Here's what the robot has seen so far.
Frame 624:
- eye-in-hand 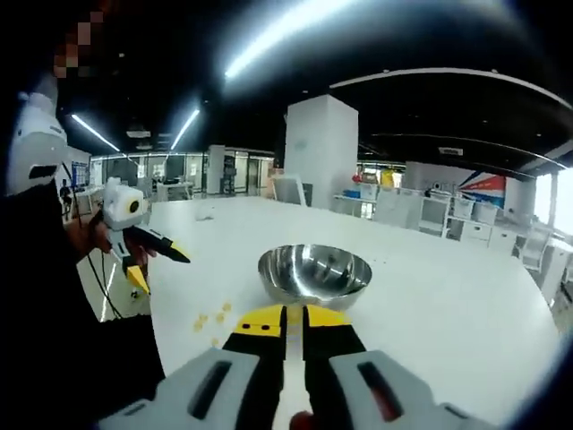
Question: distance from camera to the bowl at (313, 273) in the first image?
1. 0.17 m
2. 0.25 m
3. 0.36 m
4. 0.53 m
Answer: 3. 0.36 m

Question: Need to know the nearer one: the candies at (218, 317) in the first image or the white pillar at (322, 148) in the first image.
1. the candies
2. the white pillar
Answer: 1. the candies

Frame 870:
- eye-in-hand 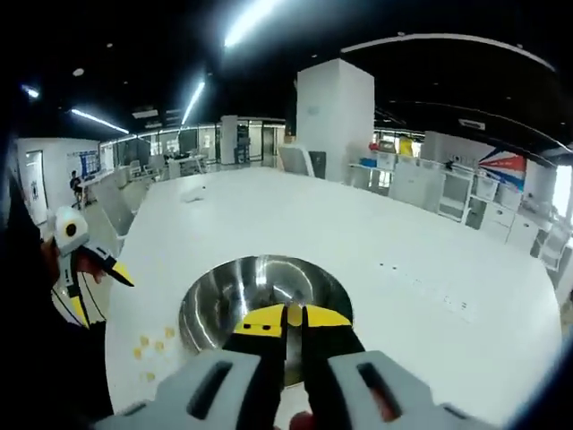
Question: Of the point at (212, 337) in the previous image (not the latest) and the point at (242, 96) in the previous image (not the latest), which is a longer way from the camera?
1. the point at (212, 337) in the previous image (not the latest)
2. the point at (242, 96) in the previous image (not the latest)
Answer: 2. the point at (242, 96) in the previous image (not the latest)

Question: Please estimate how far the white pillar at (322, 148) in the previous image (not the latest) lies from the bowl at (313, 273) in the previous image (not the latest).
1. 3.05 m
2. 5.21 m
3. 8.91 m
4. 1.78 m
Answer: 1. 3.05 m

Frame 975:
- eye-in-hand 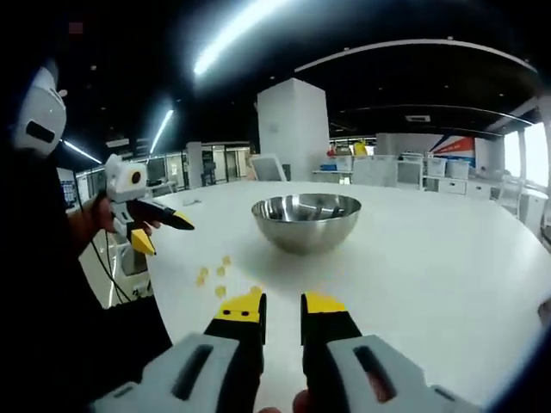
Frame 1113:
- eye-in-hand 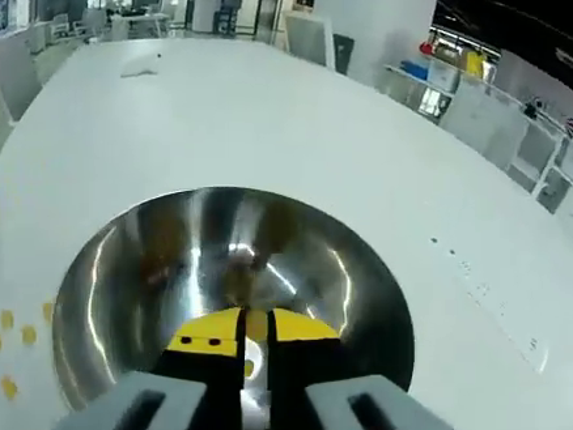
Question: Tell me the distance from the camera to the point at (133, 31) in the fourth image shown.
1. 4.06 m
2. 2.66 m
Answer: 1. 4.06 m

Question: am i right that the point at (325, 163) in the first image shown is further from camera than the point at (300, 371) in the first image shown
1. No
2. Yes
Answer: 2. Yes

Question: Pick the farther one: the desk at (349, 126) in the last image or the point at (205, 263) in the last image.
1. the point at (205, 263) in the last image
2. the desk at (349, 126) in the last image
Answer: 2. the desk at (349, 126) in the last image

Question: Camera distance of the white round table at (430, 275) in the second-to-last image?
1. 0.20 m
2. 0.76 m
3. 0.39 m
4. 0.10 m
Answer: 1. 0.20 m

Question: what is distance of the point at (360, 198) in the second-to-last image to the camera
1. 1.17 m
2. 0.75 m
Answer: 2. 0.75 m

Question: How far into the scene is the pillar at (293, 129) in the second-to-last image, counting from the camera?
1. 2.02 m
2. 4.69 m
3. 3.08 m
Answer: 3. 3.08 m

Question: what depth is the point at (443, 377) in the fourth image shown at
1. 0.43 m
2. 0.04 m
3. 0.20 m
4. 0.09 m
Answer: 3. 0.20 m

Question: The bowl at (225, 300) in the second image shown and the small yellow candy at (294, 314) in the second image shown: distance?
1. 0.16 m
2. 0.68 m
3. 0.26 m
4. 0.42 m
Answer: 1. 0.16 m

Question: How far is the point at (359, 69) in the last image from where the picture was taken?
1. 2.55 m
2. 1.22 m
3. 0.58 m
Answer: 1. 2.55 m

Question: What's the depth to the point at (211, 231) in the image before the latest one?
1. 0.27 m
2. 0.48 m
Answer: 2. 0.48 m

